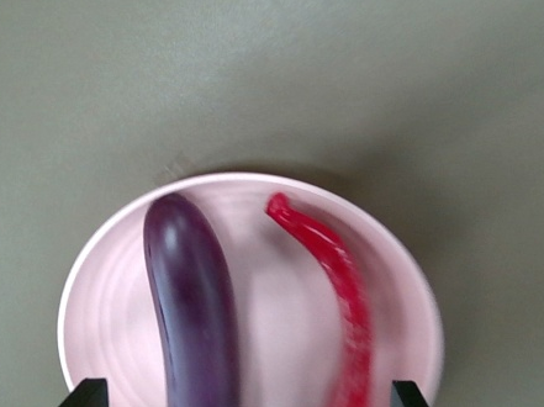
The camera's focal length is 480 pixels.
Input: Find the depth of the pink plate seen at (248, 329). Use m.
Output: Around 0.266 metres.
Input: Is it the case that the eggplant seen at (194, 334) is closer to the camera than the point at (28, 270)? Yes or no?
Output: Yes.
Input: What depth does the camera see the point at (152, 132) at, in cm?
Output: 24.8 centimetres.
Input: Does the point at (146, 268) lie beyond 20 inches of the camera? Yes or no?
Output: No.
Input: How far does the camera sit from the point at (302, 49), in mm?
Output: Roughly 233 millimetres.
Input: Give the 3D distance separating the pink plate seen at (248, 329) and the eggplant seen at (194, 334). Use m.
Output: Best guess: 0.043 metres.
